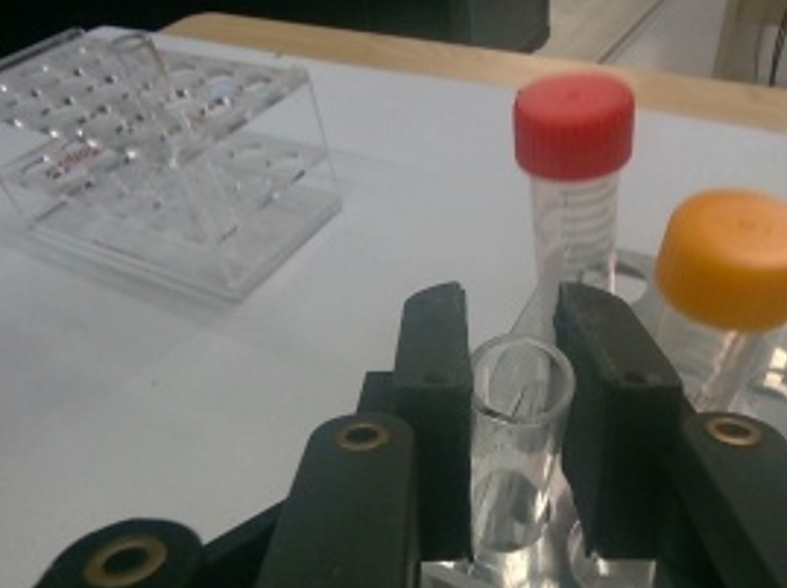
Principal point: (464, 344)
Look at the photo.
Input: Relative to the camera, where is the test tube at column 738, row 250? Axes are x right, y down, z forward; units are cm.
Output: (3.7, -1.3, 8.6)
